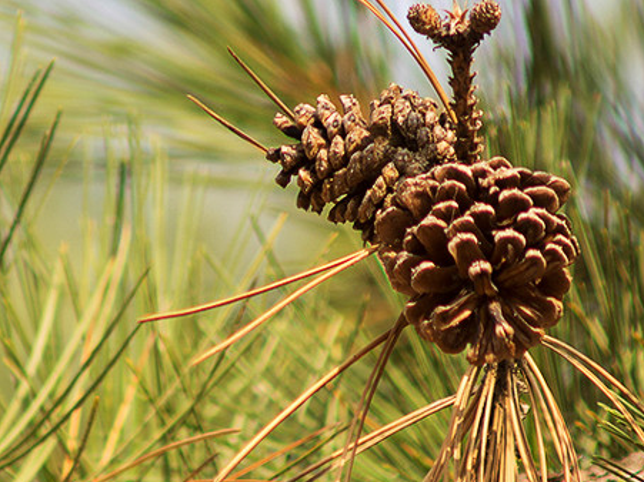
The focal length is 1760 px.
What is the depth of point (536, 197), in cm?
44.1
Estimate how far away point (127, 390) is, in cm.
67.7
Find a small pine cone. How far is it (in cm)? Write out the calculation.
Position in the image: (479, 254)
Edges: (439, 167), (524, 352)
Span in the image = √((524 − 439)² + (352 − 167)²) = 204 px
Physical span ≈ 5.2 cm
Depth = focal length × physical span ÷ span in the image = 1760 × 5.2 ÷ 204 = 44.9 cm
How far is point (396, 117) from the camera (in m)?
0.456
